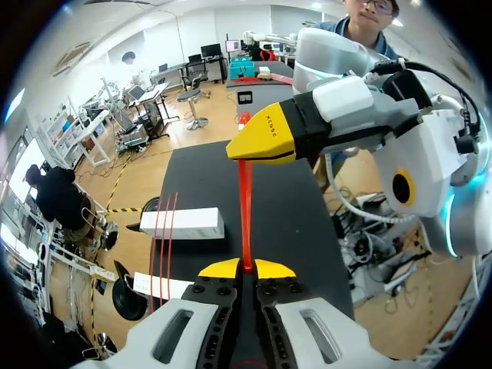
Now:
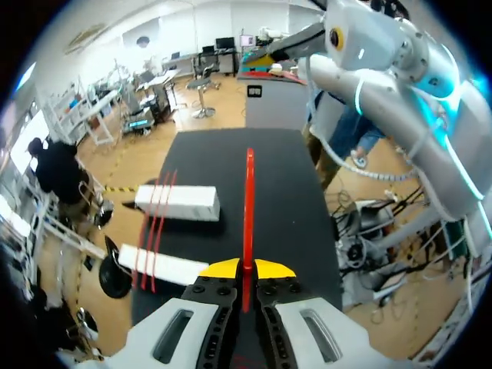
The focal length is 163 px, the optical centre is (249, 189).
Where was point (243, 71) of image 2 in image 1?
[231, 78]
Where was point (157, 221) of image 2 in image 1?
[165, 244]
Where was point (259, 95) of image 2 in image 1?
[250, 101]
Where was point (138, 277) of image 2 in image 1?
[154, 301]
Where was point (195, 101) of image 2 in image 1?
[187, 113]
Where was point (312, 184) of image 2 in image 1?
[311, 189]
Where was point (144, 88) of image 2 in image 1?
[135, 104]
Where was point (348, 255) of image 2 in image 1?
[355, 251]
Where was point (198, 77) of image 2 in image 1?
[188, 87]
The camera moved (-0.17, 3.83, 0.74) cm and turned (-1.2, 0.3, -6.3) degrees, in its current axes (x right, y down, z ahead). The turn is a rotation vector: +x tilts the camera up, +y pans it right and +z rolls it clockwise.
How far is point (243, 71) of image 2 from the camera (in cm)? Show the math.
Same point in image 1: (231, 78)
Lens distortion: too large to triangulate
Depth by eye ≈ 150.8 cm
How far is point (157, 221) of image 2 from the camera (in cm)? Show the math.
Same point in image 1: (165, 244)
Lens distortion: too large to triangulate
Depth by eye ≈ 51.1 cm
